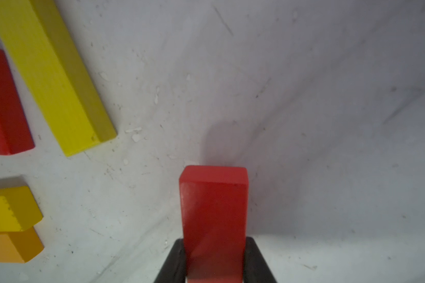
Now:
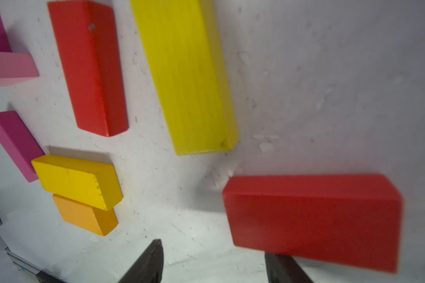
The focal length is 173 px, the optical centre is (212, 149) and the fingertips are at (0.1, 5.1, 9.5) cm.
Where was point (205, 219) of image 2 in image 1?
[115, 213]
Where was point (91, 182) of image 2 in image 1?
[2, 204]
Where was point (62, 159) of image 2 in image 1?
out of view
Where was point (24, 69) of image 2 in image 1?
out of view
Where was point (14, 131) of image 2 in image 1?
out of view
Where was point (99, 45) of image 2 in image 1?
out of view
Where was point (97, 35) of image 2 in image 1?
out of view
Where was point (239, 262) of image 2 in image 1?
[150, 245]
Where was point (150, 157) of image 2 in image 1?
[58, 169]
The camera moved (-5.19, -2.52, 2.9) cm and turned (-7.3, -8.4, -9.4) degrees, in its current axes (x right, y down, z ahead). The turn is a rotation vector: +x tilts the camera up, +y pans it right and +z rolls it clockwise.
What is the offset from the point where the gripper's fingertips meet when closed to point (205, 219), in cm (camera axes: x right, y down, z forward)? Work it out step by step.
Same point in image 1: (115, 213)
Lens distortion: small
With the camera's turn undone = (115, 213) rotated by (7.3, 8.4, 9.4) degrees = (142, 173)
Shift in x = 142 - 205 = -63 px
Pixels from centre = 142 - 212 = -70 px
Depth = (focal length * move right - pixels from centre * move ahead) / shift = (173 * (-5.19) - (-70) * 2.9) / (-63) = (-897.87 - (-203)) / (-63) = -694.87 / (-63) = 11.0 cm
Right of the camera ~ -0.4 cm
Down from the camera ~ 4.1 cm
Offset = (right, down, depth) - fingertips = (-0.4, 4.1, 11.0) - (0.1, 5.1, 9.5) = (-0.5, -1.0, 1.5) cm
Would the fingertips close on that exact spot? no
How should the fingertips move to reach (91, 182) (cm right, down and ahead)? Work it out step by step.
Same point in image 1: (2, 204)
Lens distortion: small
With the camera's turn undone = (2, 204) rotated by (7.3, 8.4, 9.4) degrees = (55, 147)
Shift in x = 55 - 91 = -36 px
Pixels from centre = 55 - 212 = -157 px
Depth = (focal length * move right - pixels from centre * move ahead) / shift = (173 * (-5.19) - (-157) * 2.9) / (-36) = (-897.87 - (-455.3)) / (-36) = -442.57 / (-36) = 12.3 cm
Right of the camera = (x - centre x) * depth / focal length = (91 - 212) * 12.3 / 173 = -8.6 cm
Down from the camera = (y - centre y) * depth / focal length = (182 - 149) * 12.3 / 173 = 2.3 cm
Offset = (right, down, depth) - fingertips = (-8.6, 2.3, 12.3) - (0.1, 5.1, 9.5) = (-8.7, -2.8, 2.8) cm
Would the fingertips close on that exact spot? no
